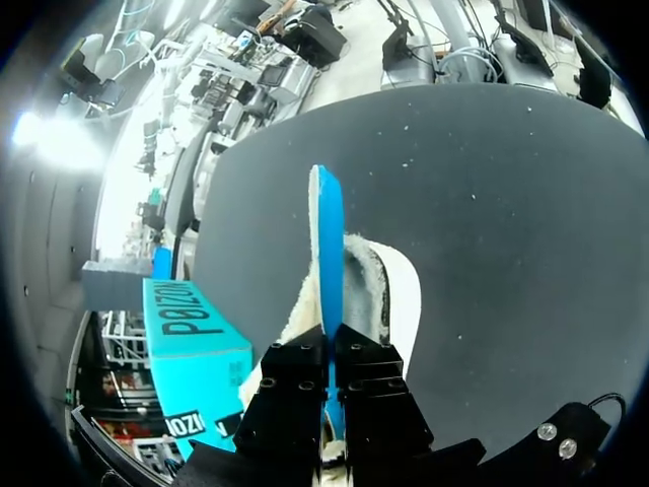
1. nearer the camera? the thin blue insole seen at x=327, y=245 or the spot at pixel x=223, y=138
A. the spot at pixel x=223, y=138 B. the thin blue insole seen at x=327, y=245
B
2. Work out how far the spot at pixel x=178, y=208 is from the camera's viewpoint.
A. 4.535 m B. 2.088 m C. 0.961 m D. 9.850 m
C
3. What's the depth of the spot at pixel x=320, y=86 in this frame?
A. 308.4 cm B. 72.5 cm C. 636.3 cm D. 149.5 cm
D
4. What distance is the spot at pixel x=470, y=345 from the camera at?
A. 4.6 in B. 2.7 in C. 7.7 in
A
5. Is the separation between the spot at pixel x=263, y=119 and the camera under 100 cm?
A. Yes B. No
B
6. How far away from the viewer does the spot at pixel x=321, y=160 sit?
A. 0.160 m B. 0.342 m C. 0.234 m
C
